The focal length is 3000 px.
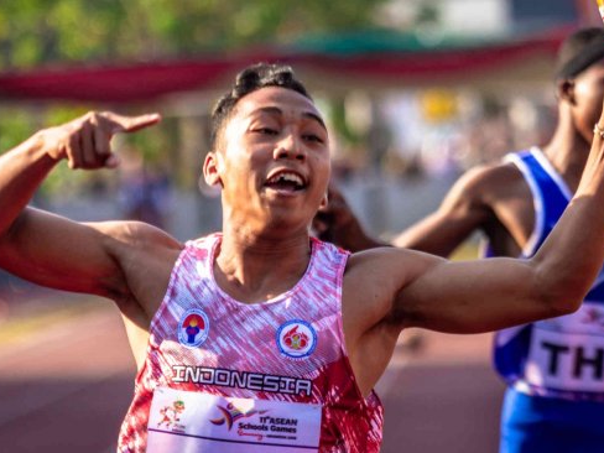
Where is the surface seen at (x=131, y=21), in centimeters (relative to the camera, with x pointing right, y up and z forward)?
(-346, 416, 6091)

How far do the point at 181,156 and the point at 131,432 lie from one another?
179 feet

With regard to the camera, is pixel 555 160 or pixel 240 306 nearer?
pixel 240 306

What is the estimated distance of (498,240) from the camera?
365 inches

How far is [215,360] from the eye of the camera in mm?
6175

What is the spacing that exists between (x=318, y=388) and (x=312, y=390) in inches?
0.6

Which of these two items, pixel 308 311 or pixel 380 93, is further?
pixel 380 93

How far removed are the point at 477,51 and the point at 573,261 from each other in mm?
34860

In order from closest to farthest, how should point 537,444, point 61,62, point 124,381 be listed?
1. point 537,444
2. point 124,381
3. point 61,62

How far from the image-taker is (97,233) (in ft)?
22.0

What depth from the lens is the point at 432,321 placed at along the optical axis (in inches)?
247

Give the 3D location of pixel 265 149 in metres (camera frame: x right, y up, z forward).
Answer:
(-0.08, 0.16, 6.23)

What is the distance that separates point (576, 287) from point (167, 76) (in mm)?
35250

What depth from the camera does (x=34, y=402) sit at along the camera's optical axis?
889 inches

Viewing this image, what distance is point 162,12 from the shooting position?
5836cm

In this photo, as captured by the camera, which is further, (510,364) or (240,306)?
(510,364)

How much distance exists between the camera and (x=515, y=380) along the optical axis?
9.01 m

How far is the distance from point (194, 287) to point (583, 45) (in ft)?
10.2

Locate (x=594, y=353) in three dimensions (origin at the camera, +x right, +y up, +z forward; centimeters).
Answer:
(87, -38, 887)

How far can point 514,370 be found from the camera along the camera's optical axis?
9025 millimetres

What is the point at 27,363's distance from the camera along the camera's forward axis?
87.9 ft

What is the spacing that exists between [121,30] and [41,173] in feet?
180

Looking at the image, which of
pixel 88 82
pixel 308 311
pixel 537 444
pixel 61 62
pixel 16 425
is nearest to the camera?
pixel 308 311
